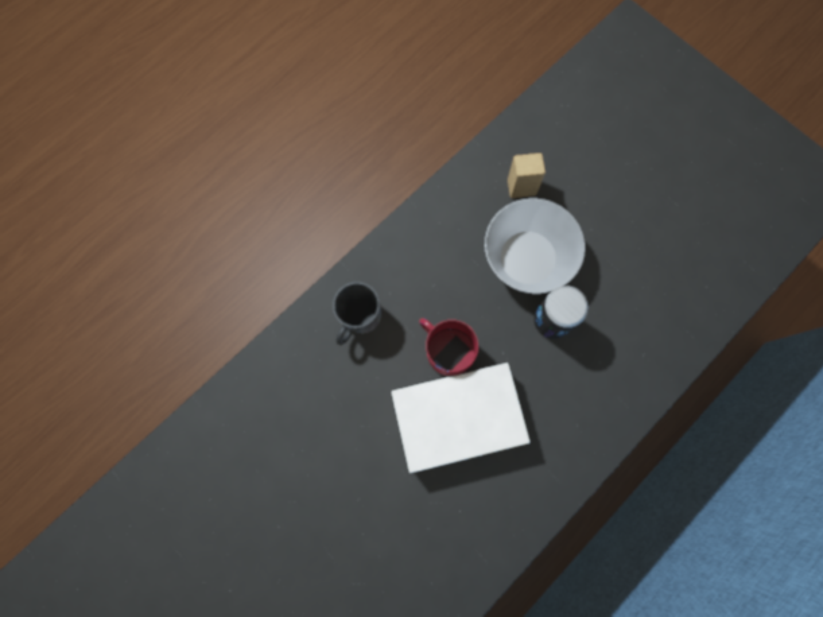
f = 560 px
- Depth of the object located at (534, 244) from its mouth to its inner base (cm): 7.1 centimeters
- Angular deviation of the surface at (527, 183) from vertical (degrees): 0°
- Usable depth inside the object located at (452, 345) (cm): 8.3 centimeters
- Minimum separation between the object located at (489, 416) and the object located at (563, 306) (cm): 8.9 centimeters
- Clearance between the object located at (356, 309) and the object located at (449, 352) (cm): 6.8 centimeters
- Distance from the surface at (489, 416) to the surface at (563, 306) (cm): 21.2 centimeters
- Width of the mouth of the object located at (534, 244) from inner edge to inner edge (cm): 16.6 centimeters
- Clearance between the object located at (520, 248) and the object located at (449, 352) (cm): 9.9 centimeters
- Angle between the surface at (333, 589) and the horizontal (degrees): 0°
